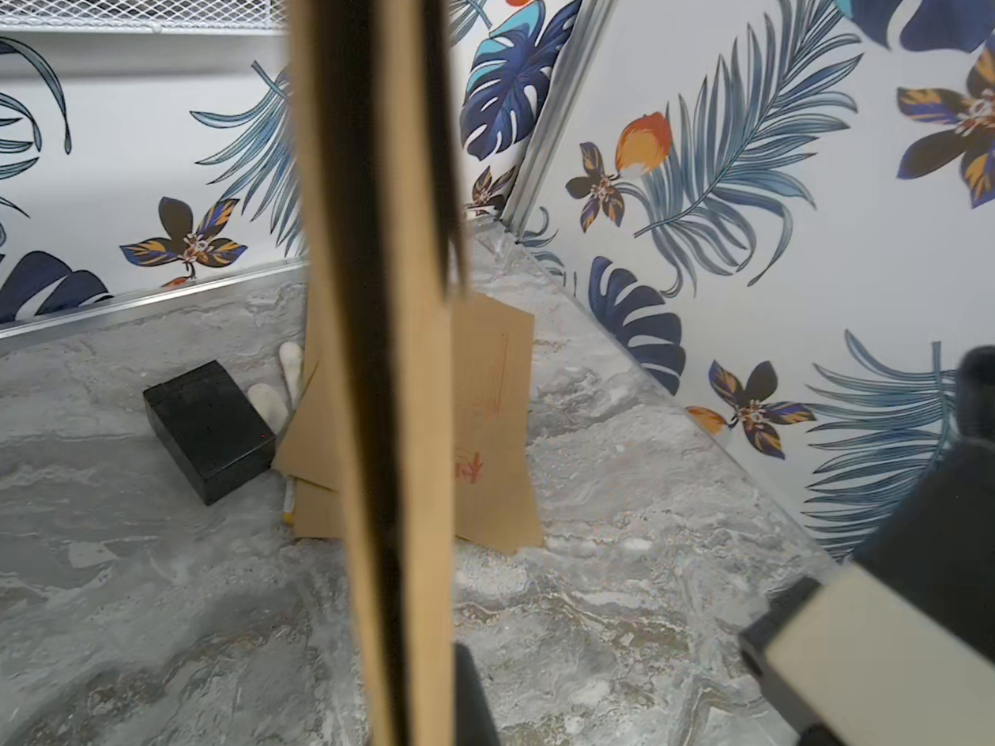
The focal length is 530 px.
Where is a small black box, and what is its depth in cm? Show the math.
Pixel: (209, 427)
Opposite edges: (176, 377), (248, 481)
Apparent size = √((248 − 176)² + (481 − 377)²) = 126 px
Physical size ≈ 11.1 cm
Distance = focal length × physical size ÷ apparent size = 530 × 11.1 ÷ 126 = 46.7 cm
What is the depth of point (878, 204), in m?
0.534
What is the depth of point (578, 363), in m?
0.704
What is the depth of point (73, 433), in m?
0.460
